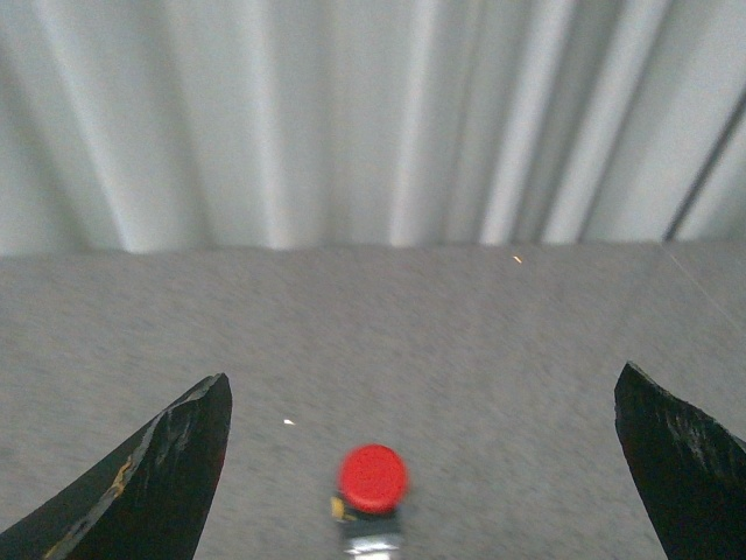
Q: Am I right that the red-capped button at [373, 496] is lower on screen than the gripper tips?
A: yes
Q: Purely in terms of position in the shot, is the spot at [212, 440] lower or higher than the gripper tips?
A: lower
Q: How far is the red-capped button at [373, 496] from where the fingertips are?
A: 17 centimeters
